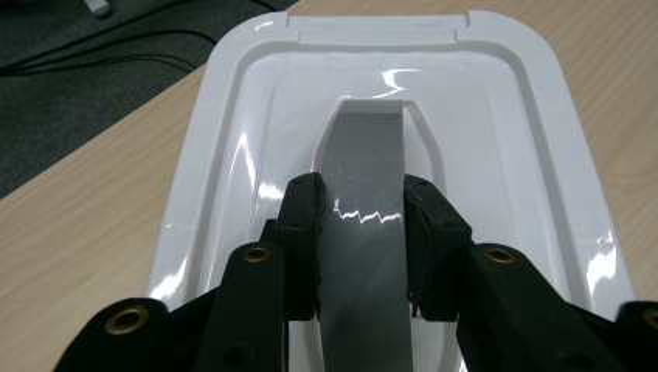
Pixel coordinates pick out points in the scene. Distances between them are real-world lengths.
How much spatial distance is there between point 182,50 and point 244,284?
1.350 metres

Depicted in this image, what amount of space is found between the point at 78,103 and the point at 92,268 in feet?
3.794

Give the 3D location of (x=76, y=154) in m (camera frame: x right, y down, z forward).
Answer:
(-0.233, -0.030, 0.309)

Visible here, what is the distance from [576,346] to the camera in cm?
4.9

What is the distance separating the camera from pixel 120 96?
113.9 cm

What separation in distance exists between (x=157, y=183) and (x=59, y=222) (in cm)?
8.5

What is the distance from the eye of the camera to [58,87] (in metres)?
1.170

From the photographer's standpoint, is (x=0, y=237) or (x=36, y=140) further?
(x=36, y=140)

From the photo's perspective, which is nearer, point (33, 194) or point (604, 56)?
point (33, 194)

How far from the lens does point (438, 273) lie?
7.8 cm

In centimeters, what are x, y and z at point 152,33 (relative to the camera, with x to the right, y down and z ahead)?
(-65.8, -57.2, 124.8)

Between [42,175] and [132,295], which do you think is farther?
[42,175]

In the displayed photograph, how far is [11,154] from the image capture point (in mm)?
1068

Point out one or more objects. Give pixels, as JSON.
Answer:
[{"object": "grey glossy strap handle", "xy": [365, 225]}, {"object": "white glossy plastic lid", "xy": [526, 155]}]

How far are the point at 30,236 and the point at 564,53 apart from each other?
20.04 inches

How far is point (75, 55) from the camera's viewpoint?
1227 millimetres

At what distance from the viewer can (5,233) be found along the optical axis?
27.9cm

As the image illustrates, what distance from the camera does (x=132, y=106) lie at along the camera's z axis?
3.675ft
